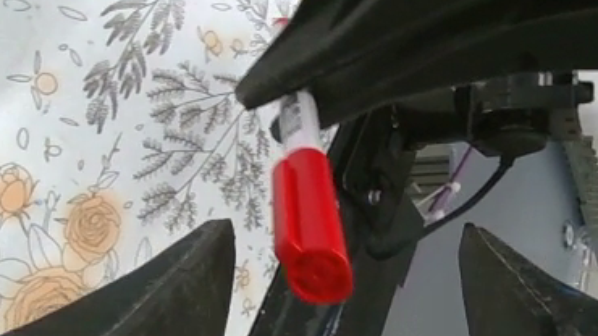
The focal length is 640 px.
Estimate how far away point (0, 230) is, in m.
0.246
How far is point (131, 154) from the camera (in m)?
0.298
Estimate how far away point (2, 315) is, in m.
0.244
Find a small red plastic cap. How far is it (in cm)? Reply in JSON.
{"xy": [306, 214], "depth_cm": 12.1}
